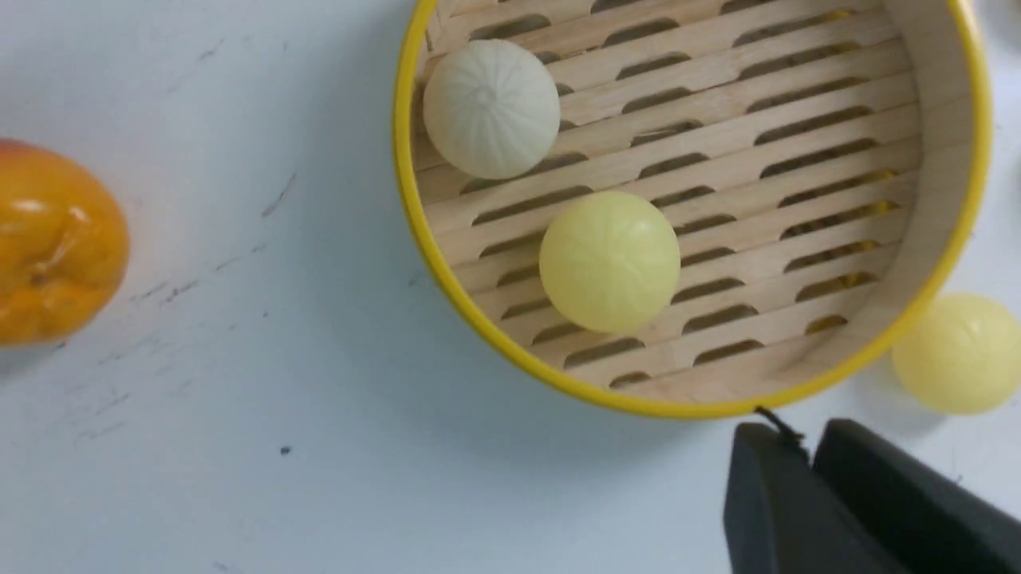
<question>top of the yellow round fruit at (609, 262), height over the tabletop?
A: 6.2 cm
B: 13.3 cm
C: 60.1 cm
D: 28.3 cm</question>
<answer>A</answer>
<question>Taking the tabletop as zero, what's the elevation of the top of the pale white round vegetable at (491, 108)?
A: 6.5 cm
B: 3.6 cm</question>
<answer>A</answer>
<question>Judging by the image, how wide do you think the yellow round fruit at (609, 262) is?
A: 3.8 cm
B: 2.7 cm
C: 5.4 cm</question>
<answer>C</answer>
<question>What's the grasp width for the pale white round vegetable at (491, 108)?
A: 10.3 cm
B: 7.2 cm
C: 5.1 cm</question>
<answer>C</answer>
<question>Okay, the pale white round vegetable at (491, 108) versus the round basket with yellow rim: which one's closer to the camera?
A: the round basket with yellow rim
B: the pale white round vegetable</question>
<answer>B</answer>
